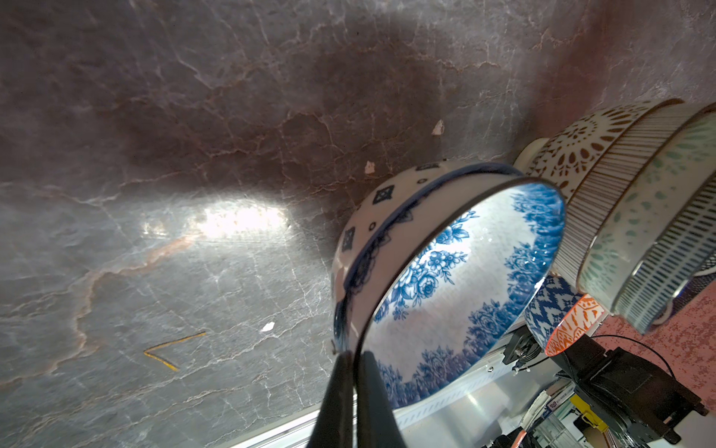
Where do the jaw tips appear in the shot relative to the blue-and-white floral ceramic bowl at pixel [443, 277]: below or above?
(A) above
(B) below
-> (B) below
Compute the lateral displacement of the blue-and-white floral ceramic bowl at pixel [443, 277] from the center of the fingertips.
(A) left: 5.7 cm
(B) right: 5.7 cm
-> (B) right: 5.7 cm
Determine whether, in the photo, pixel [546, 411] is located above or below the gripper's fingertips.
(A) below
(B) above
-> (A) below
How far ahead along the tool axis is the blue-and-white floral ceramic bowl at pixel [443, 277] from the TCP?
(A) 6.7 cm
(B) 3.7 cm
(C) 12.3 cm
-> (A) 6.7 cm
